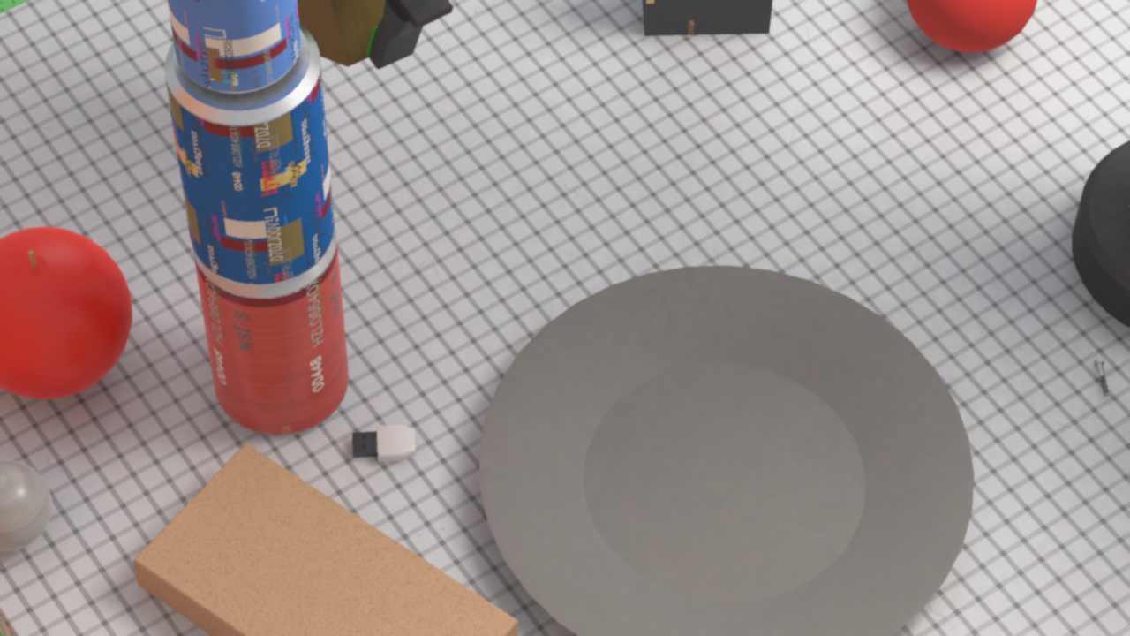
Q1. How far from the camera would you say the bolt at (1102, 375) is?
A1. Estimated at 1.42m.

Q2. Range to the USB stick at (385, 443)?
A2. About 1.39m.

Q3. How far away from the viewer does the plate at (726, 462) sit?
A3. 1.39m from the camera.

Q4. how far away is the plate at (726, 462) from the USB stick at (385, 443)
A4. Around 0.16m.

Q5. is the surface at (736, 295) nearer to camera compared to the can at (255, 171)
(Y/N)
A5. N

Q6. At what distance from the camera does the surface at (661, 19) appear?
A6. It's about 1.54m away.

